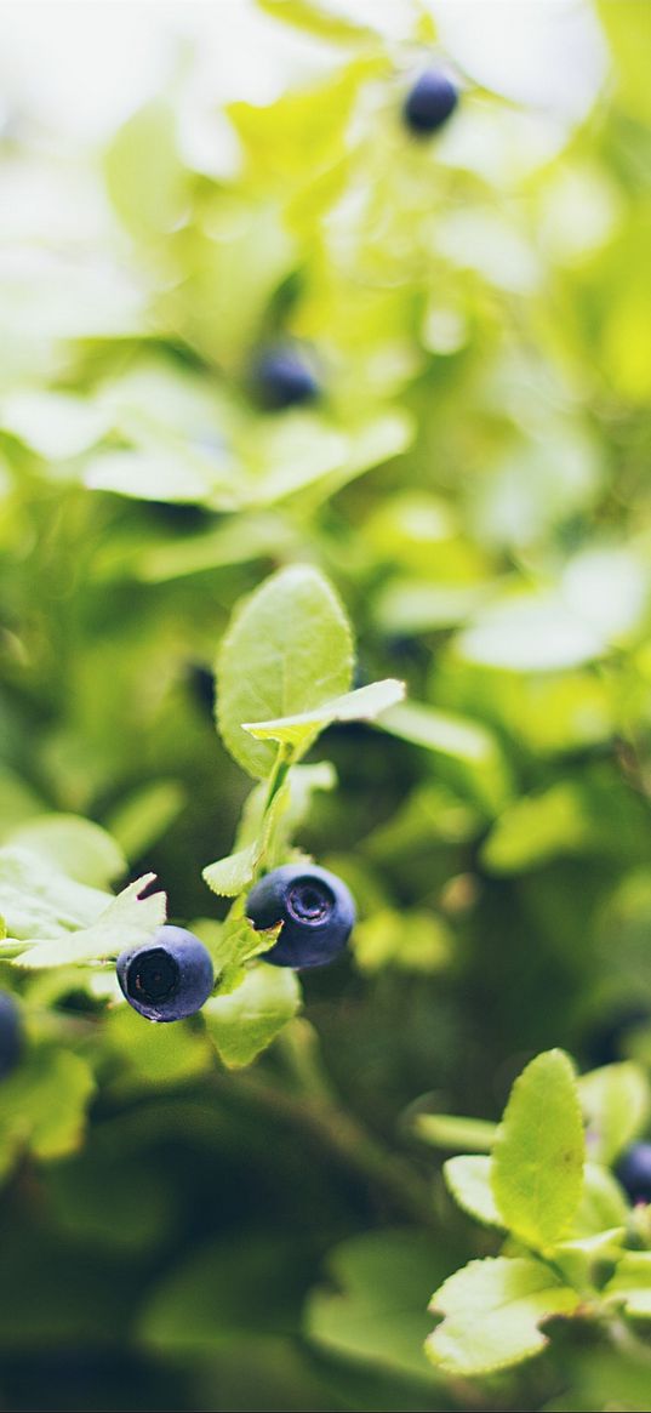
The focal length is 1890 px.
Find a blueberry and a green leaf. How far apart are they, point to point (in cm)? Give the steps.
Blueberry: pixel (302, 915), depth ≈ 13.2 cm
Green leaf: pixel (280, 659), depth ≈ 14.1 cm
Offset across the image ≈ 1.8 cm
Depth offset = 14.1 - 13.2 = 0.9 cm
Total distance = √(offset across the image² + depth offset²) = √(1.8² + 0.9²) = 2.0 cm
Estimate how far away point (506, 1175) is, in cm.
14.0
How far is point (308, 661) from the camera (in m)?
0.14
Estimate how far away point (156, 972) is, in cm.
12.4
